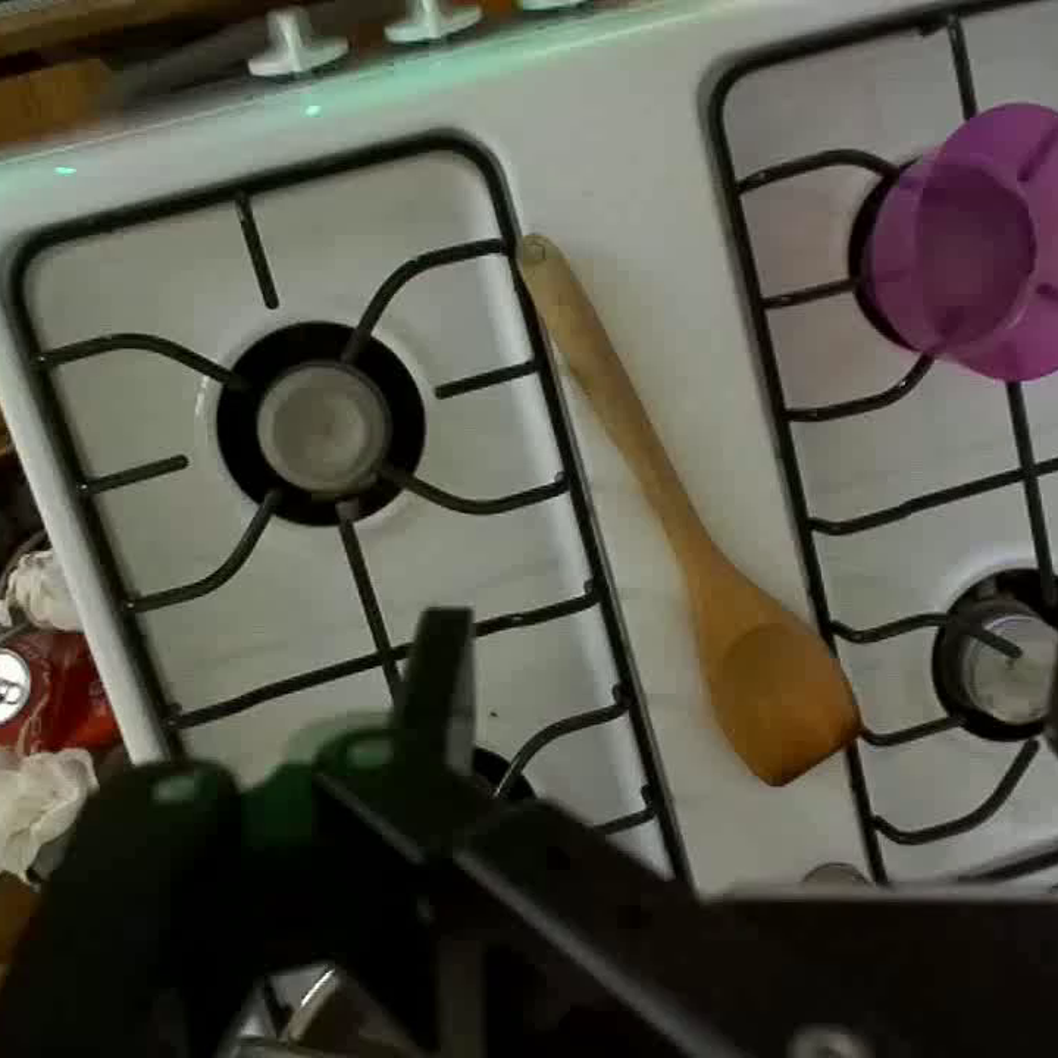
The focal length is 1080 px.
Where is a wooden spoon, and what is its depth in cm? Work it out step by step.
Location: (772, 670)
Edge pixels: (519, 262), (818, 761)
Span in pixels = √((818 − 519)² + (761 − 262)²) = 582 px
Real span ≈ 29.7 cm
Distance = focal length × real span ÷ span in pixels = 1080 × 29.7 ÷ 582 = 55.1 cm
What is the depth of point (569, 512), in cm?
54.7
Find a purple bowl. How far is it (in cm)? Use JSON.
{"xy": [999, 232], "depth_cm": 53.2}
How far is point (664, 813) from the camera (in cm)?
57.4
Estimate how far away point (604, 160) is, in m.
0.513
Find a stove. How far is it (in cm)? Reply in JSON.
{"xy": [321, 465], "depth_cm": 52.6}
